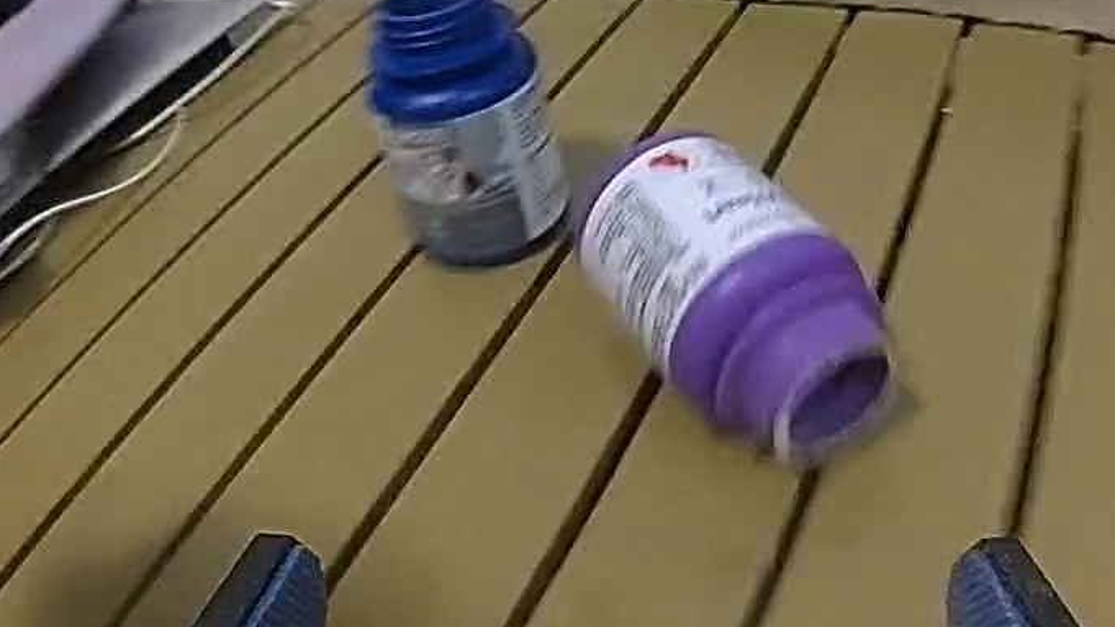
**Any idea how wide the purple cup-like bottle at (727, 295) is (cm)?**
6.1 centimetres

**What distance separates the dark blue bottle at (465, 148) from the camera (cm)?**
33.8 centimetres

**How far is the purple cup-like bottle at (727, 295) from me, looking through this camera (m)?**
0.262 metres

